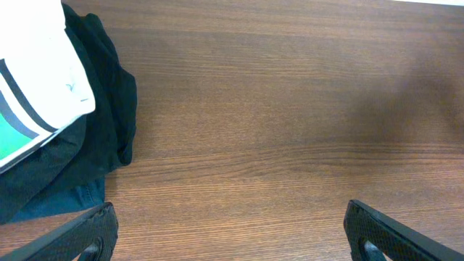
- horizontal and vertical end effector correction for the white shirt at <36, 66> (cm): left 15, up 4
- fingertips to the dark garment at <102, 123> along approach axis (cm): 17
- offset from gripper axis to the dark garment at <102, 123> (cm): left 15, down 4
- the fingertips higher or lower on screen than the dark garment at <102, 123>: lower
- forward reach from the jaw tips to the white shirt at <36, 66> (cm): 11
